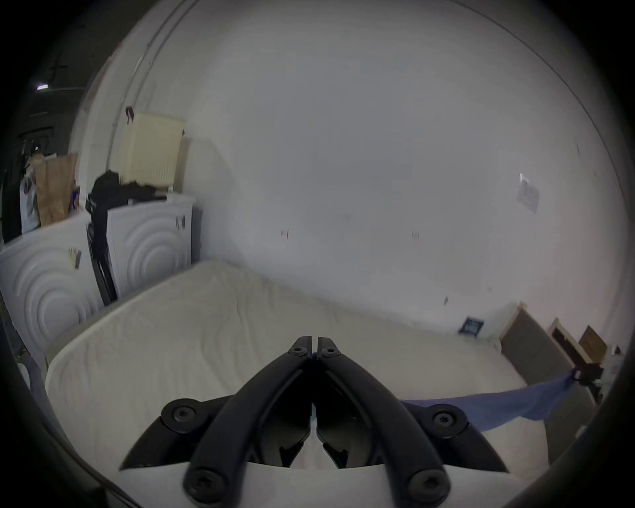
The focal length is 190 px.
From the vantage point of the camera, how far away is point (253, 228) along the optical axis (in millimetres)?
1025

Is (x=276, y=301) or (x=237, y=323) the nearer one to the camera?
(x=237, y=323)

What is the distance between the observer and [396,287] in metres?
0.926

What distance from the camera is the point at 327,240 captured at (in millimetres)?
945

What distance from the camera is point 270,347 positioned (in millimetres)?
570

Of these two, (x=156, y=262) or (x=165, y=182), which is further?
(x=165, y=182)

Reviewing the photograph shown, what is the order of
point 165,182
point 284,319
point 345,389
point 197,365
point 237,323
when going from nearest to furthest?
point 345,389 → point 197,365 → point 237,323 → point 284,319 → point 165,182

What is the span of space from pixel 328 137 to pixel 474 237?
0.894 metres

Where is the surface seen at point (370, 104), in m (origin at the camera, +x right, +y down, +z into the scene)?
(0.254, -0.727, 0.699)

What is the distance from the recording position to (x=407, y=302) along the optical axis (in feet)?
3.058

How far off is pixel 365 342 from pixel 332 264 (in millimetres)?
426

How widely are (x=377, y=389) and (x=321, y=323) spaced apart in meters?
0.745

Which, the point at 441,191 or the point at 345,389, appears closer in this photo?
the point at 345,389

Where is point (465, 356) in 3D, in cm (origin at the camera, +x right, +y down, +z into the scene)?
(76.6, 52.7, 68.0)

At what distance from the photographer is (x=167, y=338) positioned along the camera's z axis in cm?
43.8

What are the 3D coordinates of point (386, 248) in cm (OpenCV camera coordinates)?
(33.7, -3.0, 88.5)

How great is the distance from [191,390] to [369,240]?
0.912 metres

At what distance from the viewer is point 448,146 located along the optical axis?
665mm

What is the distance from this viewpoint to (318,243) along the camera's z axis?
3.149 feet

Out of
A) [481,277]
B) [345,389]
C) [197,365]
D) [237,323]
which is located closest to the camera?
[345,389]

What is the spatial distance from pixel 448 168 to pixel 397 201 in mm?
321

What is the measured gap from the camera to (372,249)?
0.903 meters

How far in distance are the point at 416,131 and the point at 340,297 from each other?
94.8 centimetres
